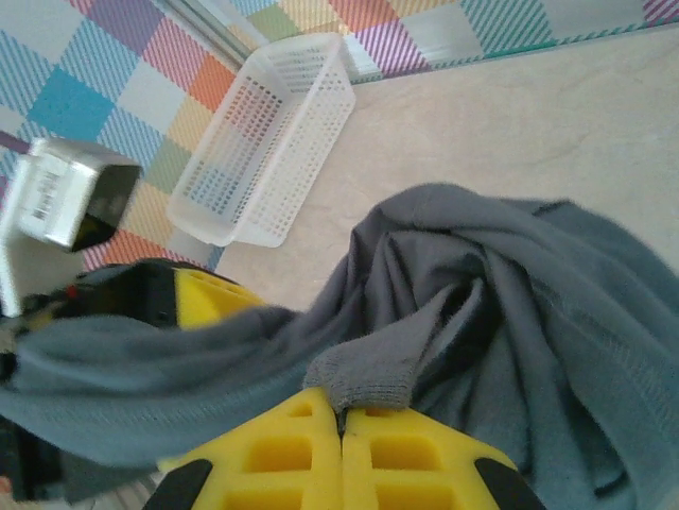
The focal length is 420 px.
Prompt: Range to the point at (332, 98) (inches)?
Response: 23.8 in

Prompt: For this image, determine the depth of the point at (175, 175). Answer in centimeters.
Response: 73.1 cm

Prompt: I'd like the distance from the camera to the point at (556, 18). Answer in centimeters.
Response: 46.1 cm

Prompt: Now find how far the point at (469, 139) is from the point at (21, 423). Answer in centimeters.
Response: 48.9 cm

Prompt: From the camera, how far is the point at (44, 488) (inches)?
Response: 5.8 in

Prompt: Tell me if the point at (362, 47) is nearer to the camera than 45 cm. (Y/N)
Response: N

